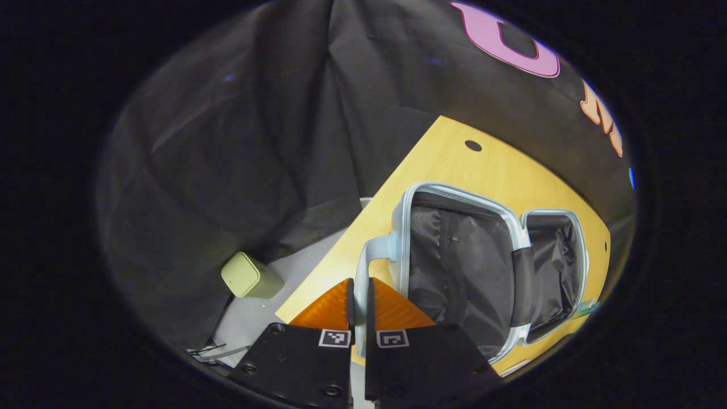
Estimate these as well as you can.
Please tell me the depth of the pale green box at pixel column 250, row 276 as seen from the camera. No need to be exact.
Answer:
0.59m.
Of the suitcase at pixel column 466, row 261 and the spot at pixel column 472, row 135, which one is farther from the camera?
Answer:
The spot at pixel column 472, row 135.
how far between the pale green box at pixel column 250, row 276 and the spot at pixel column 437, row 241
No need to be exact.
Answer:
0.73m.
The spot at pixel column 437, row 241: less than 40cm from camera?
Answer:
Yes.
